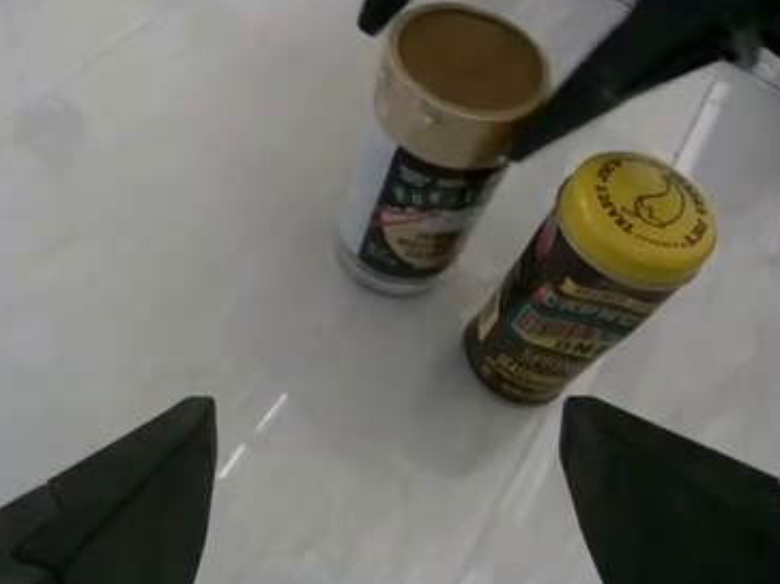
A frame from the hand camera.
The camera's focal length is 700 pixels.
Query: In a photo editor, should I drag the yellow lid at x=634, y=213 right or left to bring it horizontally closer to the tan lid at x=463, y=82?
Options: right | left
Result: left
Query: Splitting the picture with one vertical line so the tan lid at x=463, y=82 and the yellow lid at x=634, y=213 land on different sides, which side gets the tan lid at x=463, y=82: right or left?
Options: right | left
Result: left
